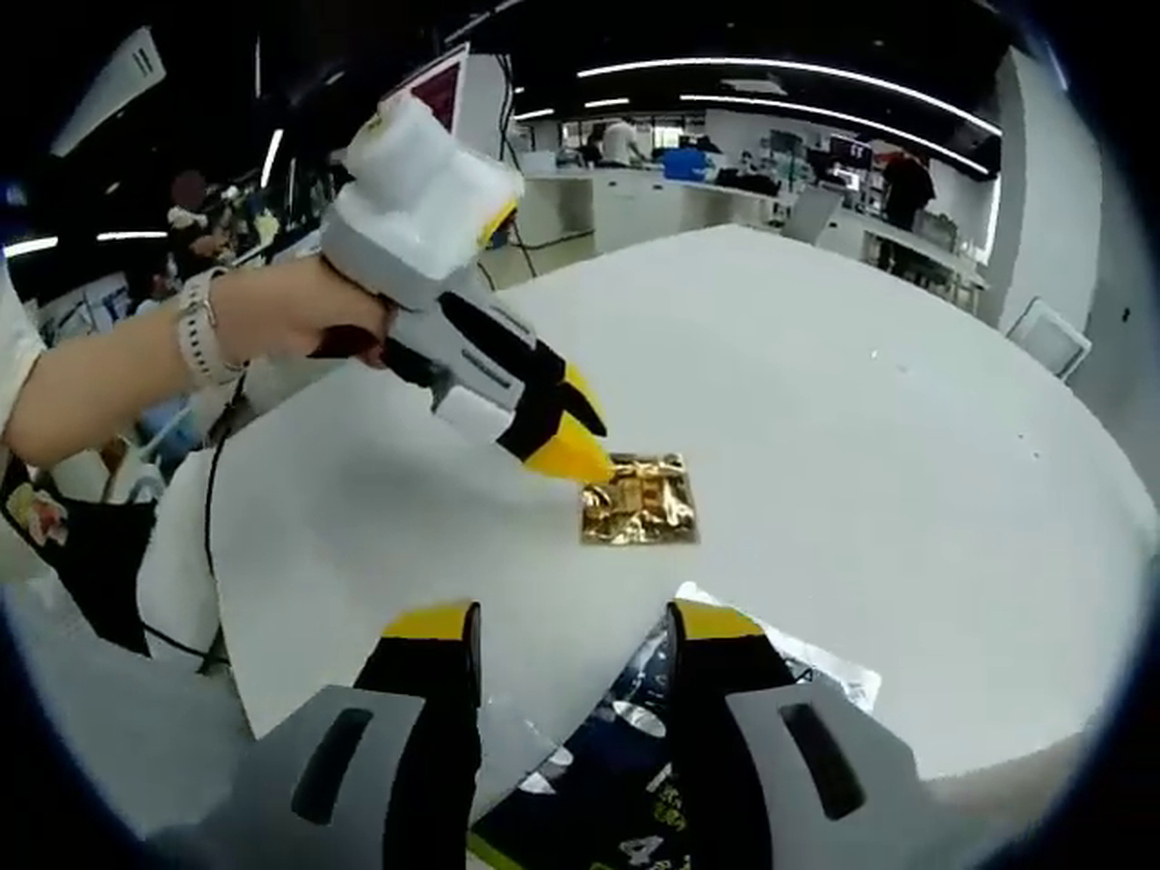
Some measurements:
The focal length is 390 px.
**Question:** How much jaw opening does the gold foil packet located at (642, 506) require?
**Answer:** Approx. 6.2 centimeters

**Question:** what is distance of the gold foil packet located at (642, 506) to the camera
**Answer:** Approx. 20.9 centimeters

